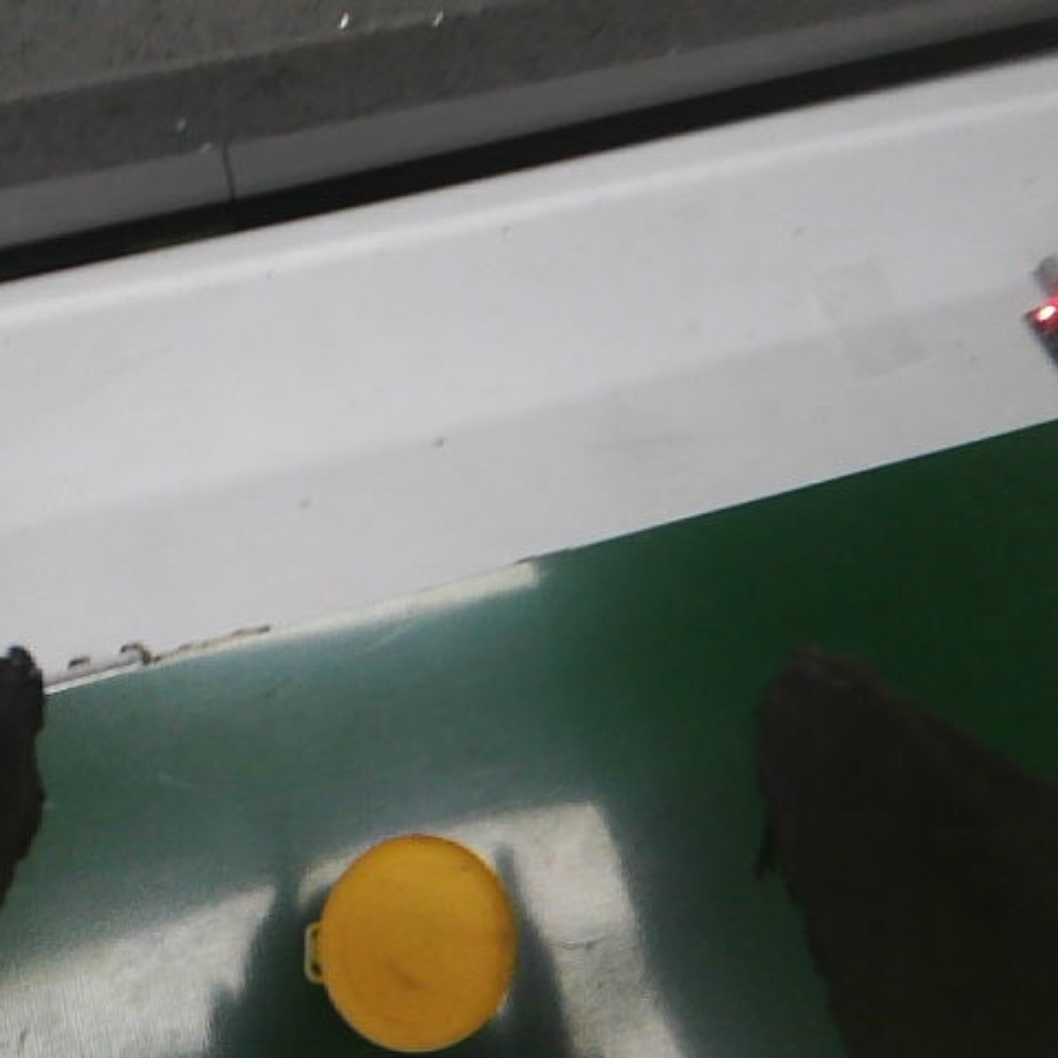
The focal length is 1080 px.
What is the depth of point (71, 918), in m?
0.274
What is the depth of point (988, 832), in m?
0.072
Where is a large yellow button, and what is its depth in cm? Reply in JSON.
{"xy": [415, 937], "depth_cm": 19.4}
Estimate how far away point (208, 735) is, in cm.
29.0
